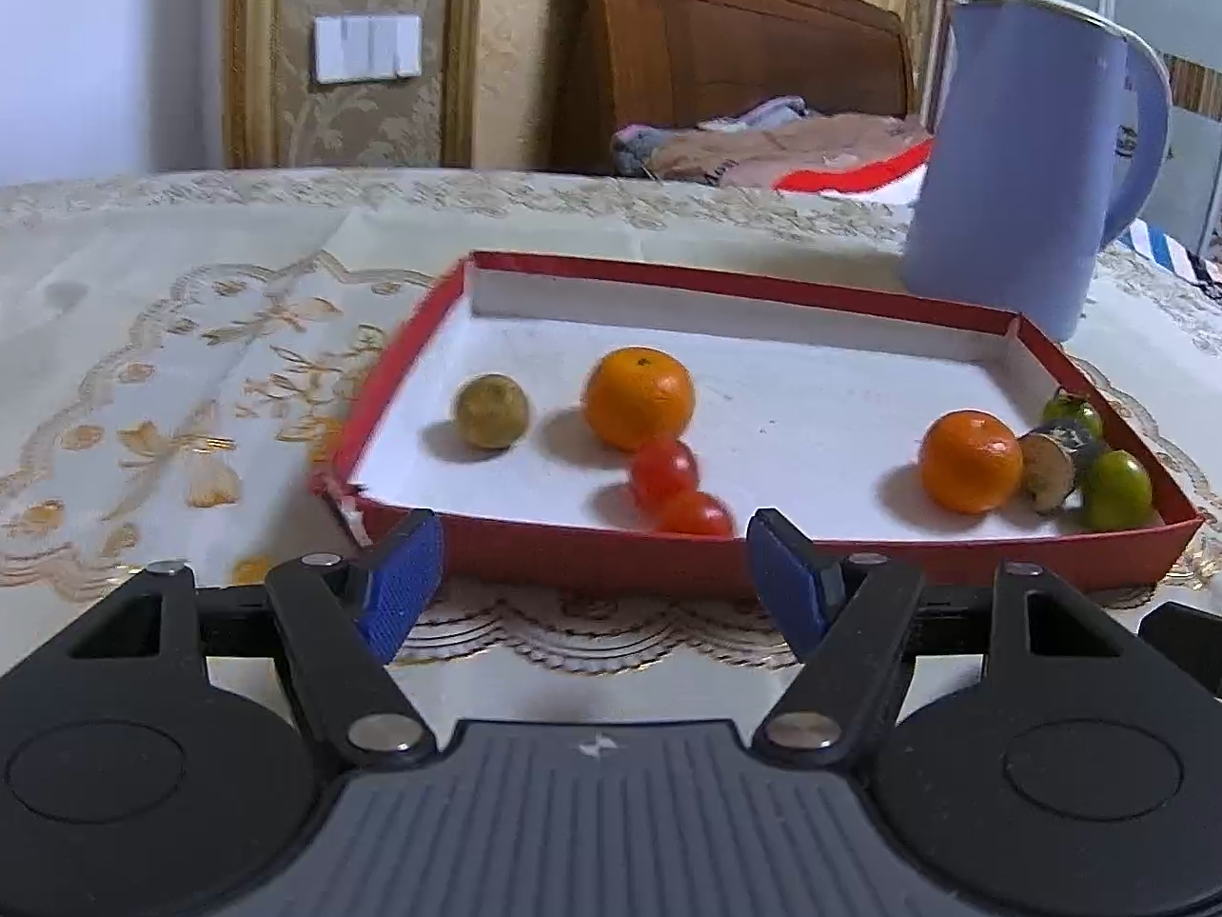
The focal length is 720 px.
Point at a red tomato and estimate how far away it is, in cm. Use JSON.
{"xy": [662, 468], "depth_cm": 23.4}
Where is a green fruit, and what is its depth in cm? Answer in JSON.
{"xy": [1117, 485], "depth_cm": 22.9}
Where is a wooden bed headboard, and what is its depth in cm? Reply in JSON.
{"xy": [689, 33], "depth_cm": 132.6}
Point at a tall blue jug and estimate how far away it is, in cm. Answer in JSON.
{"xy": [1017, 209], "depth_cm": 40.0}
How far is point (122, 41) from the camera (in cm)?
69.3
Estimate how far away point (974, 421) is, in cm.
24.8
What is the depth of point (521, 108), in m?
1.189
